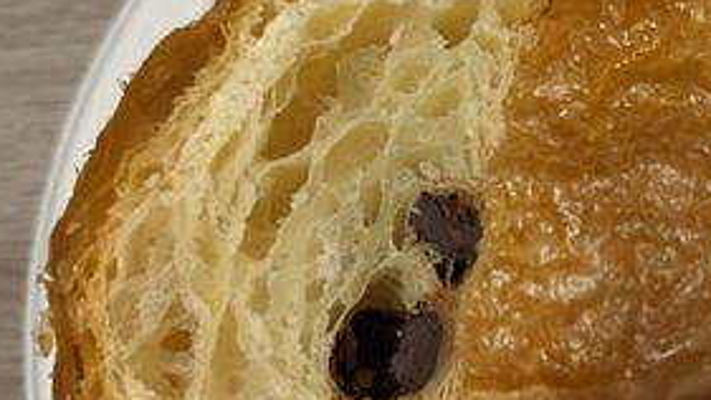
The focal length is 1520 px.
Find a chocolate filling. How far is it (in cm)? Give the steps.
Pixel: (385, 353)
Edge pixels: (332, 375), (441, 330)
Size in the image = √((441 − 332)² + (375 − 330)²) = 118 px
Real size ≈ 1.6 cm
Distance from the camera = focal length × real size ÷ size in the image = 1520 × 1.6 ÷ 118 = 20.6 cm
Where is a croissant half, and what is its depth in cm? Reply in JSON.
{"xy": [294, 193], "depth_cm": 20.8}
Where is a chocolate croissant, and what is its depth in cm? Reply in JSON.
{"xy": [471, 224], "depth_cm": 20.6}
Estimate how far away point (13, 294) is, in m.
0.285
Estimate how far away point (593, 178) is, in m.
0.195
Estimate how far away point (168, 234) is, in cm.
20.4
